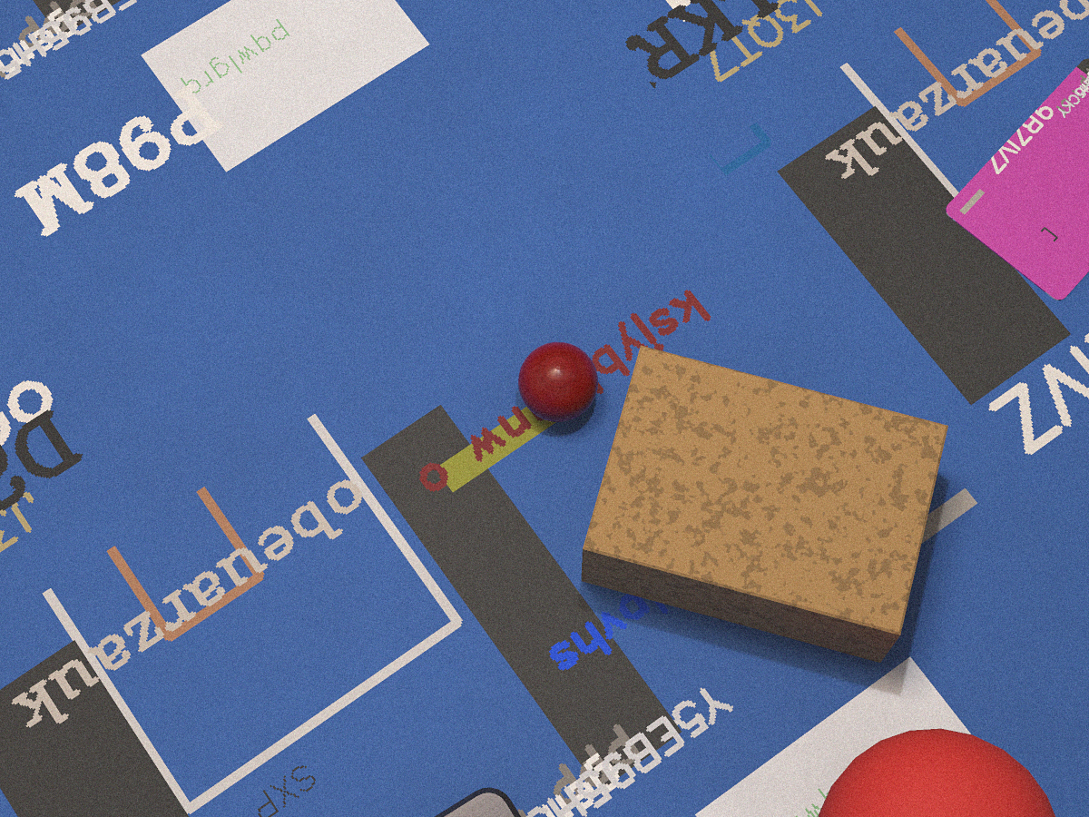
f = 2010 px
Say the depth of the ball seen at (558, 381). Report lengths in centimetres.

68.4 cm.

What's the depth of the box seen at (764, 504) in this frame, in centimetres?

65.2 cm.

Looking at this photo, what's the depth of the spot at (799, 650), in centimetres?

68.0 cm.

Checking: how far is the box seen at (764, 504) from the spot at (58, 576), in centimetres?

24.3 cm.

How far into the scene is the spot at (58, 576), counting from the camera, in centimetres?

69.1 cm.

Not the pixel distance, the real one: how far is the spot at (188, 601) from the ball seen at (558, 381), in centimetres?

14.7 cm.

